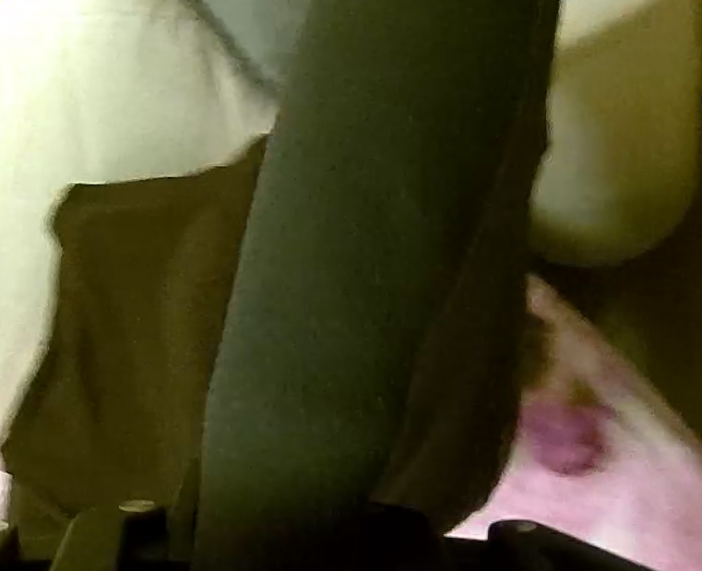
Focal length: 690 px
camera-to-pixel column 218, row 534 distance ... 9 cm.
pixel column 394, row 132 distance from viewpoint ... 9 cm.
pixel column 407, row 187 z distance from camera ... 9 cm.
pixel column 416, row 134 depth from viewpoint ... 9 cm.
